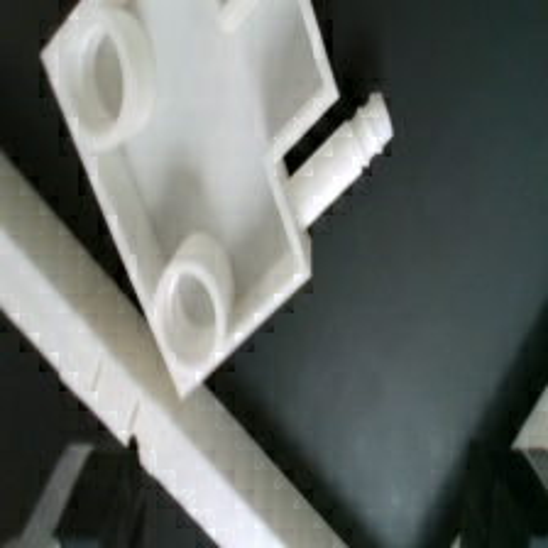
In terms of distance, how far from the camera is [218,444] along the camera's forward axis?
0.654 ft

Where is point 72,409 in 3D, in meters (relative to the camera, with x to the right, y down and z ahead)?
(-0.120, 0.046, 0.225)

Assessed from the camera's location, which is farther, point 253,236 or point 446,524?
point 446,524

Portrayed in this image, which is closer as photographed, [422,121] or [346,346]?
[422,121]

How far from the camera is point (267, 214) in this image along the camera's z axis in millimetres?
193

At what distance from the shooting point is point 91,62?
180 mm

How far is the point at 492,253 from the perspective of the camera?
18.9 cm

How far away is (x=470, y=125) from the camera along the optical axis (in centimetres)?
17.9

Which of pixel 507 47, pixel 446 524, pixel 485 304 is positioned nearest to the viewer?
pixel 507 47

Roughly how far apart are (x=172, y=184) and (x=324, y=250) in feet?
0.258

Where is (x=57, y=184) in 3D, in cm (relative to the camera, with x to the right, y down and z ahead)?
(-11.5, -2.5, 20.2)

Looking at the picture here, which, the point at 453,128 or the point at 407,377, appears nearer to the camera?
the point at 453,128

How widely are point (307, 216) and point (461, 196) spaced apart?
0.075m

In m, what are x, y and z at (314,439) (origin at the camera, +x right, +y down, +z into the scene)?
(0.020, 0.053, 0.215)

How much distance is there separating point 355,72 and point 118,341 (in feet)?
0.447

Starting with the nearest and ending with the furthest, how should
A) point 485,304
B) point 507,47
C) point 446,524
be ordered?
1. point 507,47
2. point 485,304
3. point 446,524

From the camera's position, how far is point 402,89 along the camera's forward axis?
0.179 meters

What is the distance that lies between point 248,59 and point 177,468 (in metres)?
0.117

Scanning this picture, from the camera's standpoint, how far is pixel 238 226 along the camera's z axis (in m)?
0.195

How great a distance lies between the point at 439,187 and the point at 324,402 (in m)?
0.086

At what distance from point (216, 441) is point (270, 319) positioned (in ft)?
0.148

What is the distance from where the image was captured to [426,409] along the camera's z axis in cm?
20.6

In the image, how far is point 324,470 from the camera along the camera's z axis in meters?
0.218
